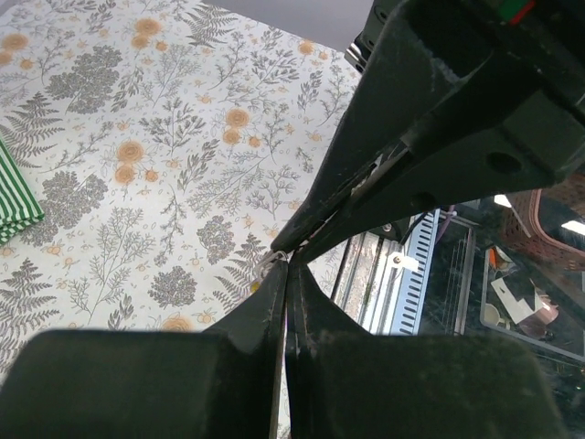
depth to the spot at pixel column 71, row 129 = 55.5 cm.
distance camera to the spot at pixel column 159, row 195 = 53.3 cm.
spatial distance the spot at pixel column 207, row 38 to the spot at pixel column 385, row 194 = 68.5 cm.
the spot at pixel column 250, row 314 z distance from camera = 8.8 cm.
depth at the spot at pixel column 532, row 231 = 63.9 cm.
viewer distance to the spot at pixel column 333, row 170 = 12.3 cm.
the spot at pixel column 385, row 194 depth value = 11.6 cm.
